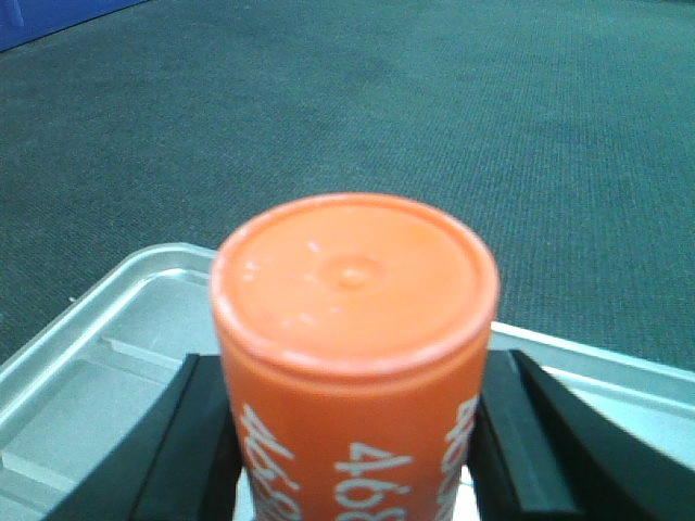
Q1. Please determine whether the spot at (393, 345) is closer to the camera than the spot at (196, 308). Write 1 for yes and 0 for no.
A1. 1

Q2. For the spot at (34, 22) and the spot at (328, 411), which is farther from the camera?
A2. the spot at (34, 22)

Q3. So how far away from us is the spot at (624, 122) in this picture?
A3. 33.7 cm

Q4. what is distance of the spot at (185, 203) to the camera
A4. 23.7 cm

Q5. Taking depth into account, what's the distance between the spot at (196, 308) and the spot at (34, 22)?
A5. 35.5 cm

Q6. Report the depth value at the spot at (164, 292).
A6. 18.5 cm

